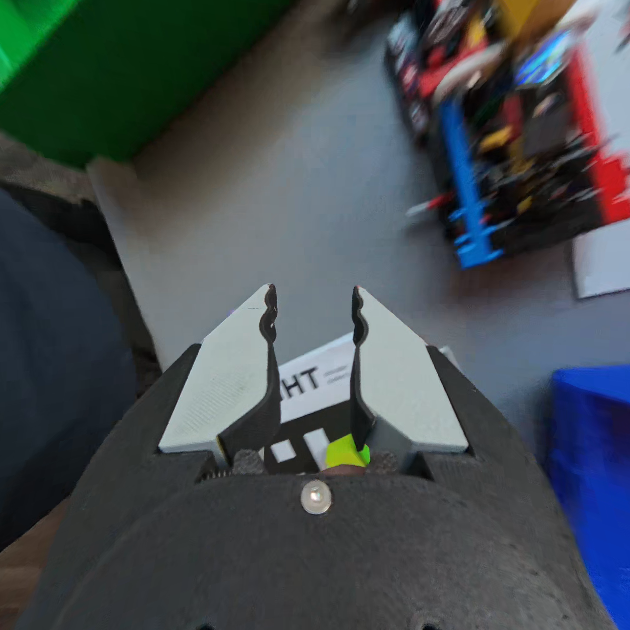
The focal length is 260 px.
Operator: What is the depth value of the spot at pixel <84, 536>? Roughly is fine.
Robot: 5 centimeters
Operator: Measure how much further back the spot at pixel <539, 424> is relative to the spot at pixel <250, 424>. Roughly is fine.
Robot: 16 centimeters
Operator: Give me the depth of the spot at pixel <447, 181>. Roughly is fine.
Robot: 20 centimeters
Operator: Estimate the distance between the camera and the spot at pixel <78, 424>. Roughly is fine.
Robot: 21 centimeters
Operator: what is distance between the spot at pixel <250, 424> and the spot at pixel <168, 226>
Roughly is fine.
Robot: 24 centimeters
Operator: Which of the spot at pixel <502, 419> and the spot at pixel <168, 226> is at the greater distance from the camera?
Robot: The spot at pixel <168, 226>
Operator: Find the distance between the spot at pixel <447, 181> and the spot at pixel <84, 536>. Roughly is fine.
Robot: 25 centimeters
Operator: If I drew a straight line from the spot at pixel <78, 424> to the spot at pixel <502, 419>, how long would it be? Roughly is fine.
Robot: 28 centimeters
